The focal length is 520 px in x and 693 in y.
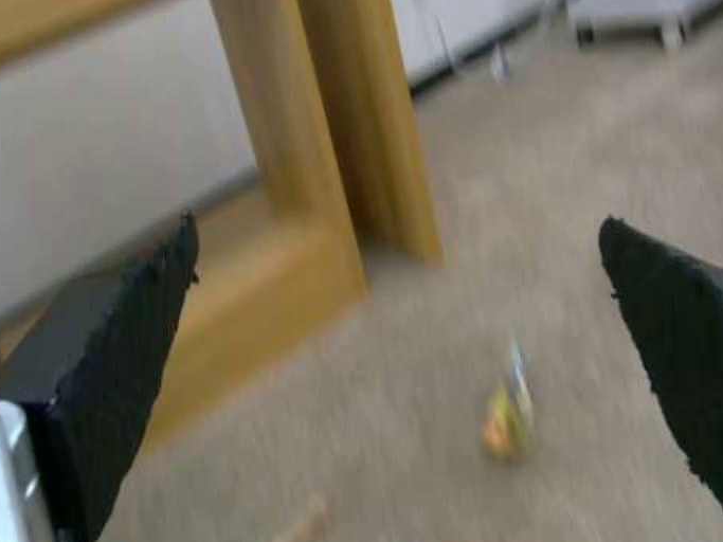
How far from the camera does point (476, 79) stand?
152.6cm

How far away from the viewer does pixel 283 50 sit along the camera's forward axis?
72.5cm

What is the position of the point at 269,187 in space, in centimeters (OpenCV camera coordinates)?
(-18.5, -12.8, 102.3)

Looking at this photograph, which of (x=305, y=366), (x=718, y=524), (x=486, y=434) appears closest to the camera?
(x=718, y=524)

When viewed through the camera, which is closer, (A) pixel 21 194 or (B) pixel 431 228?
(B) pixel 431 228

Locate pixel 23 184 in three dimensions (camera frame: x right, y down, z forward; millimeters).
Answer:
(-744, -144, 1107)

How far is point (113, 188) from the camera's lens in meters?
1.192

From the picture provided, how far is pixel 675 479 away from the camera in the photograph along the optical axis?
0.435m

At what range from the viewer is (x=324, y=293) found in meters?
0.785

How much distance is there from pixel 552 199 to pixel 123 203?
957mm

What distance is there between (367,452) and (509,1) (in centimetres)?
148.4

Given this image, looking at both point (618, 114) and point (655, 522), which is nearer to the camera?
point (655, 522)

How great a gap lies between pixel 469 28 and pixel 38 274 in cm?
133.1

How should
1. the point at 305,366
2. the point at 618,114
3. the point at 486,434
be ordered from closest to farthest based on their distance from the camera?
the point at 486,434 → the point at 305,366 → the point at 618,114

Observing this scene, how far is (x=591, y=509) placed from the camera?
0.439 m

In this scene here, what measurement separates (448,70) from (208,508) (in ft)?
4.372

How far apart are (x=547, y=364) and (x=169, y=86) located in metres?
1.000

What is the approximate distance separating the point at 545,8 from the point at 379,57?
1.324 m

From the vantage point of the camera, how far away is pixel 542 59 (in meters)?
1.475

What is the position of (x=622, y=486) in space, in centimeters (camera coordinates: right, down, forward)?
(22.6, 13.9, 44.5)

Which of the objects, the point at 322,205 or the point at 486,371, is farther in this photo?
the point at 322,205

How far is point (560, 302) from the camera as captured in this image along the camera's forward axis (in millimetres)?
653

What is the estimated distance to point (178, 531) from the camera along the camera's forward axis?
1.895ft
